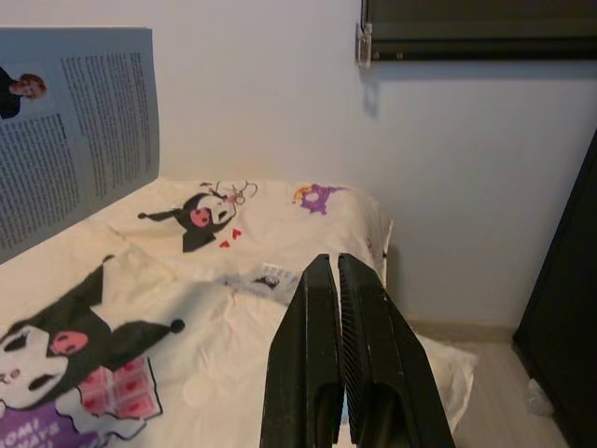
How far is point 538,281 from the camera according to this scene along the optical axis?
0.950 metres

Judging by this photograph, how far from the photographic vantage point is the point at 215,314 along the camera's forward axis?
1.538 ft

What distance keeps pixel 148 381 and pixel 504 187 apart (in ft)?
2.728

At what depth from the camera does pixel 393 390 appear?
0.217 feet

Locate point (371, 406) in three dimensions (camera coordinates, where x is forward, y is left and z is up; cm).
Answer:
(6.9, -1.3, -3.4)

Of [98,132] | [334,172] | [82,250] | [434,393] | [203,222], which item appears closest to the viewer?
[434,393]

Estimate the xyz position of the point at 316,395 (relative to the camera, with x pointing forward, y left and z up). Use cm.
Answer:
(6.5, -0.3, -3.0)

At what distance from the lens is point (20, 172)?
23.6 cm

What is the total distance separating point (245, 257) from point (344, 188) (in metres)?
0.280

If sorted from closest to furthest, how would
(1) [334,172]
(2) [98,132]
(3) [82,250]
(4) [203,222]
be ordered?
(2) [98,132] → (3) [82,250] → (4) [203,222] → (1) [334,172]

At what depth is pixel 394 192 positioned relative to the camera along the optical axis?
910 millimetres

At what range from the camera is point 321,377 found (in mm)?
67

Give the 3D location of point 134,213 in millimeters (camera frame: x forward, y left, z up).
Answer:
(807, 348, 17)

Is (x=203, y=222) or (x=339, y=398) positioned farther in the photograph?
(x=203, y=222)

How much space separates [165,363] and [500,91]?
2.663 feet

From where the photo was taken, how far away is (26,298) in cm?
47.8

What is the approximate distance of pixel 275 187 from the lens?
2.783 ft

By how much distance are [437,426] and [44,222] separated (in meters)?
0.289

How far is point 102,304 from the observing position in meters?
0.478

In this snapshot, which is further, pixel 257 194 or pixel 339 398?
pixel 257 194

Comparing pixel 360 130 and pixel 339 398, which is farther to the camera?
pixel 360 130

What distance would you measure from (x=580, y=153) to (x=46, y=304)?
1.029 meters

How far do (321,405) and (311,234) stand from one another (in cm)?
62.9
